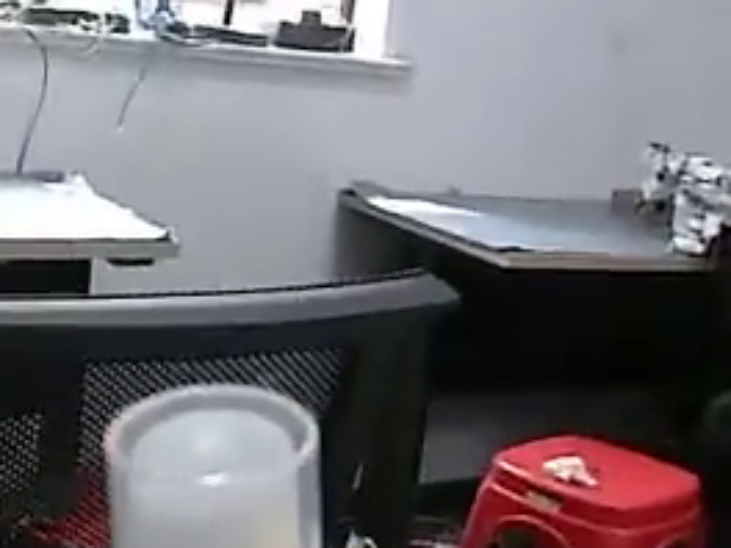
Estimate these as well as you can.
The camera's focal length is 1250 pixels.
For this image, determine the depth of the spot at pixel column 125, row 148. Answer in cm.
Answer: I'd estimate 190.1cm.
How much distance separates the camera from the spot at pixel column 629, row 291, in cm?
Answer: Estimated at 198.1cm.
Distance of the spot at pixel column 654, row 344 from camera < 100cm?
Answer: no
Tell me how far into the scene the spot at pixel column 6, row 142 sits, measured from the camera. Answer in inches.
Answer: Its depth is about 71.7in.
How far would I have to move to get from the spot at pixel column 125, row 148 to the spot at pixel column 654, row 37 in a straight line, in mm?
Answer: My estimate is 999mm.
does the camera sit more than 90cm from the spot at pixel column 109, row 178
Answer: yes
